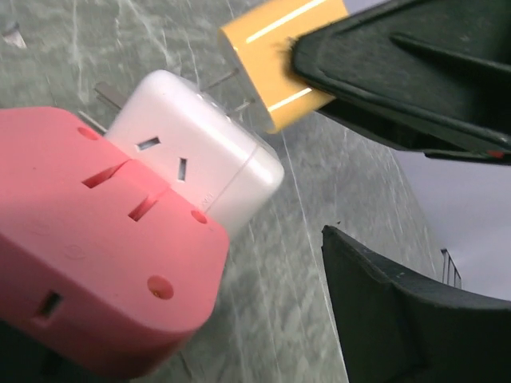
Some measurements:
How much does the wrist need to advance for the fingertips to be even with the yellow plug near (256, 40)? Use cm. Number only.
2.4

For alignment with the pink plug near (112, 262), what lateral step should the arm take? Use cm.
left: 2.1

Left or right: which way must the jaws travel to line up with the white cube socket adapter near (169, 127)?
left

